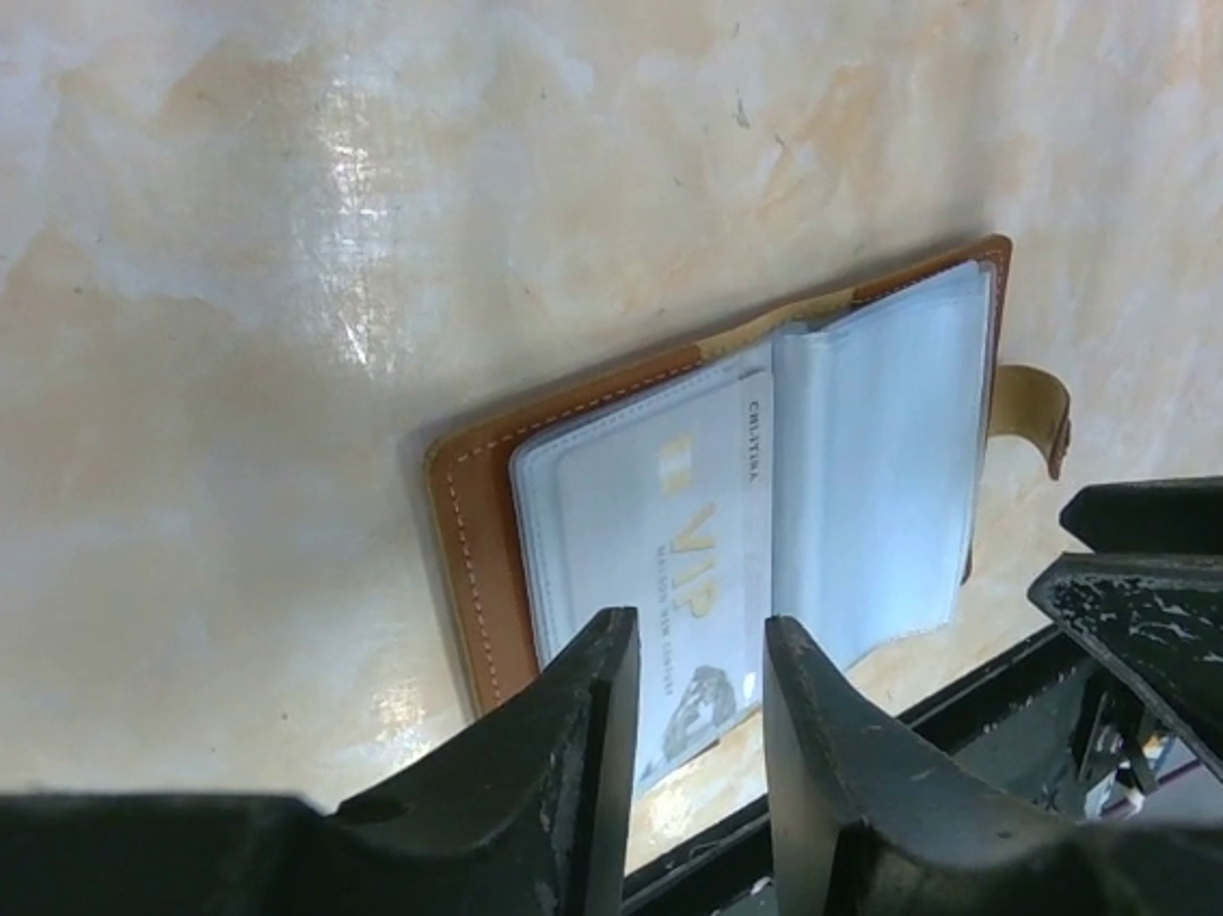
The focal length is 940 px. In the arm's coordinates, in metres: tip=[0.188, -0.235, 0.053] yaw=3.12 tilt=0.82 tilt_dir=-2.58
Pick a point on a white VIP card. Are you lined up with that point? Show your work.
White VIP card: pixel (662, 480)
Going straight down, the gripper lands at: (570, 563)
Error right in the picture ≈ 0.022 m
Error up in the picture ≈ 0.010 m
Picture right, in the arm's axes = (cos(yaw), sin(yaw)) = (cos(3.12), sin(3.12)) = (-1.000, 0.022)
Picture up, in the arm's axes = (-sin(yaw), cos(yaw)) = (-0.022, -1.000)
Move = error right · picture right + error up · picture up = 0.022 · (-1.000, 0.022) + 0.010 · (-0.022, -1.000) = (-0.022, -0.010) m
New position = tip + move = (0.188, -0.235) + (-0.022, -0.010) = (0.166, -0.245) m
Distance to move = √((-0.022)² + (-0.010)²) = 0.024 m
Lined up (within 0.02 m)? 0.024 ≥ 0.02, so no
